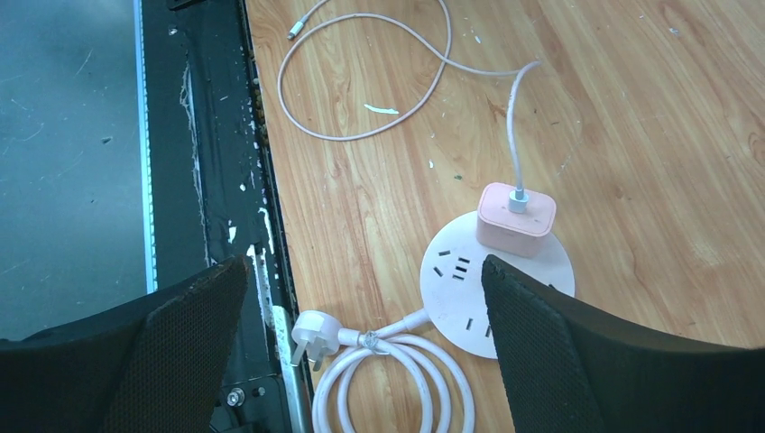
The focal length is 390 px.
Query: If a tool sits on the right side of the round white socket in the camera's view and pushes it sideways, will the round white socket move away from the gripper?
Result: No
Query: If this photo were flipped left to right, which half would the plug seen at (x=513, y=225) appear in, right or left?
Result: Left
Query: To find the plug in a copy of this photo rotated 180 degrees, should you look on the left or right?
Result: Left
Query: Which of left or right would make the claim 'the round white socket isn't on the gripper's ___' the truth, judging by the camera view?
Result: Left
